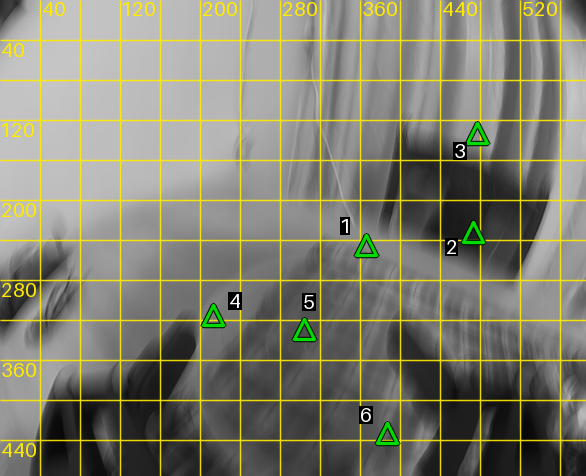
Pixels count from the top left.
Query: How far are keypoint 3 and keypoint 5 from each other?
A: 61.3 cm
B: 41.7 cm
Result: A
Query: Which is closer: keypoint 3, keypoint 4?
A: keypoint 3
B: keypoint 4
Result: B
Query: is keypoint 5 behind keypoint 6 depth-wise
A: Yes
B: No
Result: A
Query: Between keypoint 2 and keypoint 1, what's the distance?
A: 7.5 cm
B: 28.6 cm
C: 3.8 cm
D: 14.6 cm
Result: B
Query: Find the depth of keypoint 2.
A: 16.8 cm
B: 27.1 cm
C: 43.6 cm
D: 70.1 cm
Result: C
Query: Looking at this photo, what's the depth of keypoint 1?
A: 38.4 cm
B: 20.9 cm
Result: A
